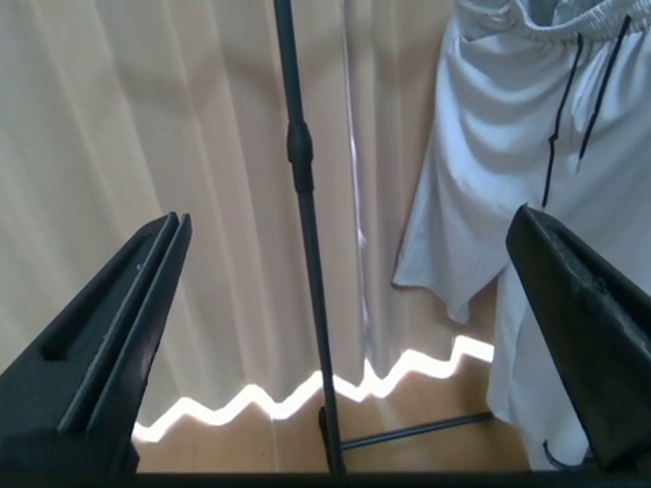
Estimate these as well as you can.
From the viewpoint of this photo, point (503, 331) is 75.8cm away.
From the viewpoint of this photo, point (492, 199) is 67.0cm away.
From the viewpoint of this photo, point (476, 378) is 110.8cm away.
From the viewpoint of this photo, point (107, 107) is 67.6cm away.
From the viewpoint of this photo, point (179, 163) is 74.5cm away.
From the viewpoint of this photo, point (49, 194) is 72.8cm away.
